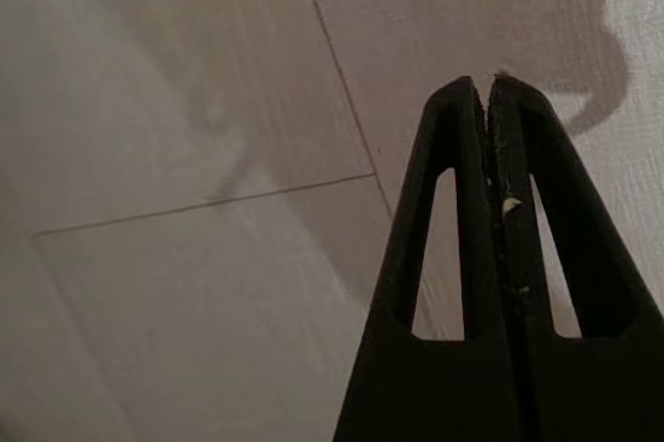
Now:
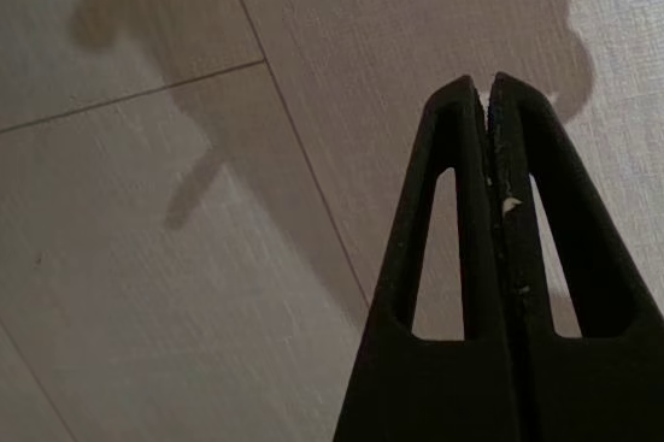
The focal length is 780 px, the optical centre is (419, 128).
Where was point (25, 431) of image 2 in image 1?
out of view
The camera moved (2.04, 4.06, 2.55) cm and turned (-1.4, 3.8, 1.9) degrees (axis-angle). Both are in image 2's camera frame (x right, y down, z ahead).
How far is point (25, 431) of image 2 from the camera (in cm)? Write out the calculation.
In image 1: out of view, so can't triangulate
Estimated depth ≈ 45.8 cm
